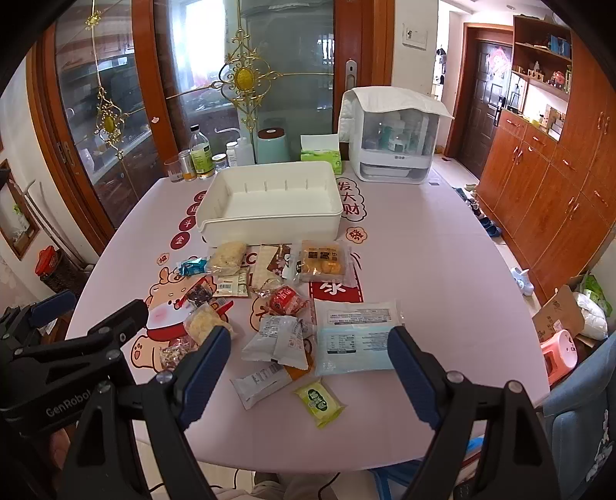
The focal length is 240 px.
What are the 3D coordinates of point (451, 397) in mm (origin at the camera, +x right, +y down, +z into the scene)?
(53, 49, 65)

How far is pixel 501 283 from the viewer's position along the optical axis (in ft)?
1.395

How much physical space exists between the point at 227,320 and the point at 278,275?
0.126 meters

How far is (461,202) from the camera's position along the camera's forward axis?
0.633m

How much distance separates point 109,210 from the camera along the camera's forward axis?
933mm

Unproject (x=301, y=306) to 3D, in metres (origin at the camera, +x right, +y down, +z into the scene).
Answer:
(-0.012, 0.070, 0.389)

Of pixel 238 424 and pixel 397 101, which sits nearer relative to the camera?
pixel 238 424

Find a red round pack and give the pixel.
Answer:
(285, 300)

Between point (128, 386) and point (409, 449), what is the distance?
354 millimetres

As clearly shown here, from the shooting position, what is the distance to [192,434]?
0.842 feet

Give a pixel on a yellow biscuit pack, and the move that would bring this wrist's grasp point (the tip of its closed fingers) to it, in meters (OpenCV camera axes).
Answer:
(322,262), offset (0.022, -0.041, 0.292)

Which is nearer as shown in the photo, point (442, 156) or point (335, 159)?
point (335, 159)

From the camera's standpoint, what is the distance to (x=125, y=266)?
47.9 centimetres

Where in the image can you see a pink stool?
(560, 350)

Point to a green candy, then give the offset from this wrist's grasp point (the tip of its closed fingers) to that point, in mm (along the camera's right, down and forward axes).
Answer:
[318, 402], offset (13, 156, 159)

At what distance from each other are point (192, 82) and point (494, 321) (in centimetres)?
109.2

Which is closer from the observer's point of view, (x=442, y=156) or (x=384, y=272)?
(x=384, y=272)

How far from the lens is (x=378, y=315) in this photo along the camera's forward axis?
1.185 ft

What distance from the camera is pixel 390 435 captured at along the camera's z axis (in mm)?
257

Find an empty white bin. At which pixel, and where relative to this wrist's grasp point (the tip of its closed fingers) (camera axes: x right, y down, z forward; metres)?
(270, 200), offset (-0.107, -0.212, 0.492)

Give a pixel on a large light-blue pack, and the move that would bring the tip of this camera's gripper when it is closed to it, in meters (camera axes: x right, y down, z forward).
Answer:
(354, 339), offset (0.068, 0.076, 0.210)

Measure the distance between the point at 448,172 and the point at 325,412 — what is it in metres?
2.922

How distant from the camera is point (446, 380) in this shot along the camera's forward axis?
71mm
